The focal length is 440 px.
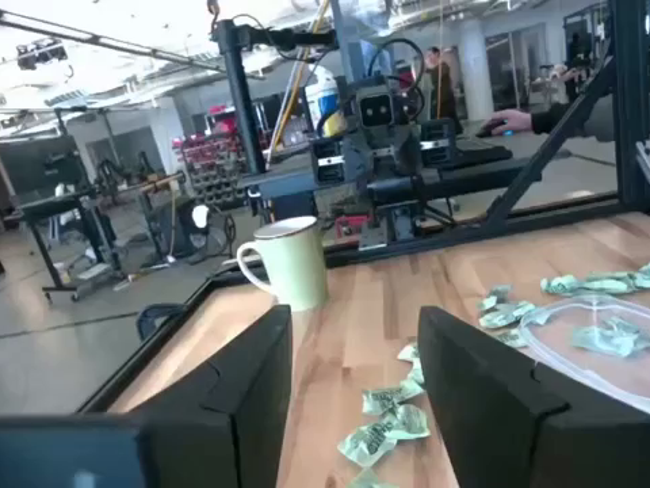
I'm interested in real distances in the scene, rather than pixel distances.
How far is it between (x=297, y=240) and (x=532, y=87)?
309.9cm

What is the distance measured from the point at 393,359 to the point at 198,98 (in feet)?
12.631

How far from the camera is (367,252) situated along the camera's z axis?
0.593 metres

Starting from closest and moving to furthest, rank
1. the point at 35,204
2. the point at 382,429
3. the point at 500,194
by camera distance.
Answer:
the point at 382,429
the point at 500,194
the point at 35,204

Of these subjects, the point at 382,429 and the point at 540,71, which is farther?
the point at 540,71

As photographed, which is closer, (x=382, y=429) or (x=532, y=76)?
(x=382, y=429)

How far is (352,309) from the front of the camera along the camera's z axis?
0.463 meters

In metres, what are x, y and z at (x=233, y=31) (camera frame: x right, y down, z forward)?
(-0.177, -0.408, 0.842)

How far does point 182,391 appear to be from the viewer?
64mm

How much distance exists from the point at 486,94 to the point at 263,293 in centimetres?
291.9

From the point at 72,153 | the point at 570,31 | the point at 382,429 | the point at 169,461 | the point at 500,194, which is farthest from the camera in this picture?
the point at 72,153

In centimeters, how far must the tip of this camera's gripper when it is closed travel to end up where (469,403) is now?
3.7

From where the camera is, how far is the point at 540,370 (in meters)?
0.071

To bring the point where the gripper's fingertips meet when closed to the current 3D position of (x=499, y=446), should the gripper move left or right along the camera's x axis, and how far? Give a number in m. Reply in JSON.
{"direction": "right", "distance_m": 0.019}

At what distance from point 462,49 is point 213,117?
2107 millimetres

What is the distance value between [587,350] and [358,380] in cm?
17.0

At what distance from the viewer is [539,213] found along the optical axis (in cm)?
57.2

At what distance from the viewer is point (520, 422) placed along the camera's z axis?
0.205 ft

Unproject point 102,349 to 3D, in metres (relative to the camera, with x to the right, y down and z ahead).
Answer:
(-1.204, 0.567, 2.327)

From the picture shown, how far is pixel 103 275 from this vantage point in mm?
3463

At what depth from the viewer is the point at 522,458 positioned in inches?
2.46

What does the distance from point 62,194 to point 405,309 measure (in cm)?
364.1

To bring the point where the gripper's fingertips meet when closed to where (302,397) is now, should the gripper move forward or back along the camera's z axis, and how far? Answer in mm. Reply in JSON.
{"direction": "forward", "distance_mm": 243}

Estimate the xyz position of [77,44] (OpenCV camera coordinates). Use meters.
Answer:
(-2.058, -1.662, 3.593)

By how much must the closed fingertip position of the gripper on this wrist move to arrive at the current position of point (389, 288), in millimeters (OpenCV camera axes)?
(62, 28, 373)

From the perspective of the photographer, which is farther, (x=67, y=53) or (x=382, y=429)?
(x=67, y=53)

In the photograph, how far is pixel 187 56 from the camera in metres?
3.727
